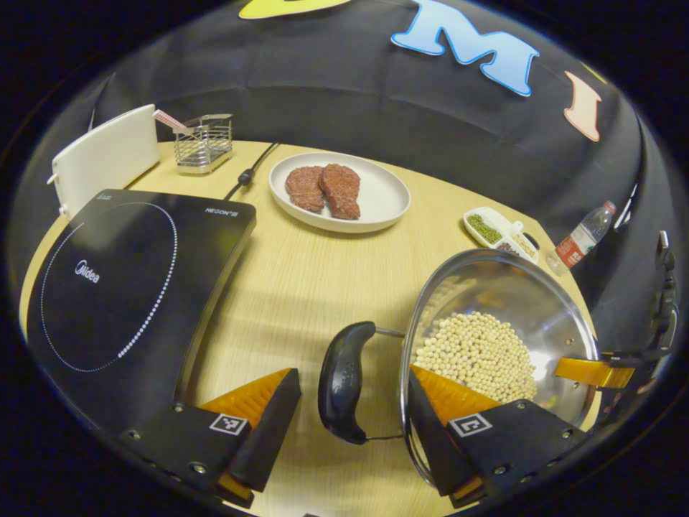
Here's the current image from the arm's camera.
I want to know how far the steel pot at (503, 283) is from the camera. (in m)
approx. 0.213 m
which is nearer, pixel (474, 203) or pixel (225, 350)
pixel (225, 350)
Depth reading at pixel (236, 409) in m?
approx. 0.076 m
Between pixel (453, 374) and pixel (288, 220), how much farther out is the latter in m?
approx. 0.130 m
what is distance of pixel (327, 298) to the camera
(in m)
approx. 0.228 m
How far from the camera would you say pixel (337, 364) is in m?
approx. 0.096 m
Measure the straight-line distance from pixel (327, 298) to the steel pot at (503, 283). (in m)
approx. 0.198 m
